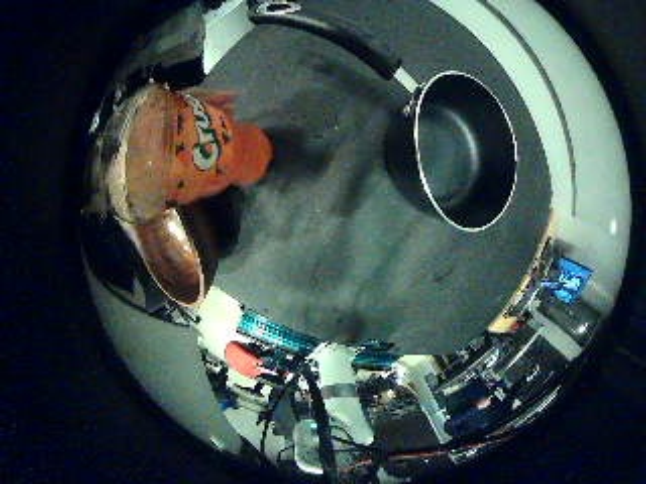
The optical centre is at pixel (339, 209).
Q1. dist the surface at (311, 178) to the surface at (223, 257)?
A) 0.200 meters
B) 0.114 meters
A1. A)

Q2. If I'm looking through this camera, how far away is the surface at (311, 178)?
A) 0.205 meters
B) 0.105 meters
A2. A)

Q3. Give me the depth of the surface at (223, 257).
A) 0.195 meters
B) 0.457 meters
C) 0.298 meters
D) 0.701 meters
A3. A)

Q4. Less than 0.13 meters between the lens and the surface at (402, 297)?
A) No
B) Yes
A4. A)

